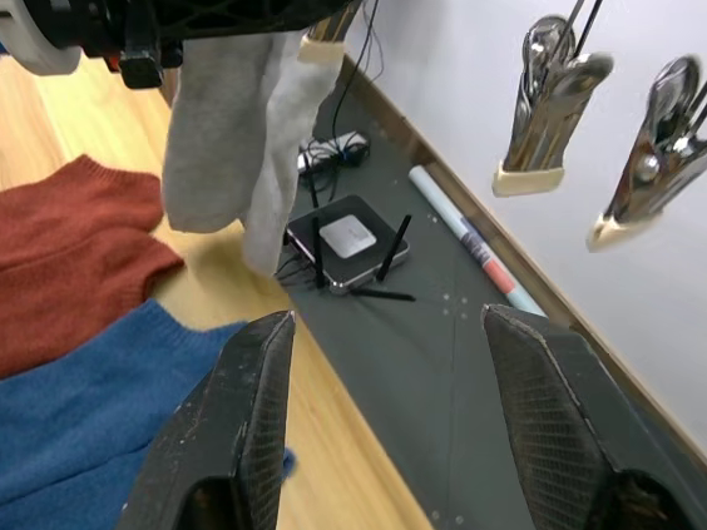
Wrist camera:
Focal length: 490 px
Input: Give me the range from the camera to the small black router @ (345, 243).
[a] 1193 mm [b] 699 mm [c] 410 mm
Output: [a] 1193 mm
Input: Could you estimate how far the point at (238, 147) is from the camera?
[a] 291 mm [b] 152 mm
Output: [a] 291 mm
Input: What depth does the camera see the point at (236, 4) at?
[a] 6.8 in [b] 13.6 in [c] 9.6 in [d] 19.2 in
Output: [a] 6.8 in
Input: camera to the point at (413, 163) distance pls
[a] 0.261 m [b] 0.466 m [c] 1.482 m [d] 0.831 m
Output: [c] 1.482 m
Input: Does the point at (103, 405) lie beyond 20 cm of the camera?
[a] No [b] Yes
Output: [b] Yes
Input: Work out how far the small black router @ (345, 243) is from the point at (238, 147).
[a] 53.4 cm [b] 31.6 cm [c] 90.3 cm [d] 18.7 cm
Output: [c] 90.3 cm
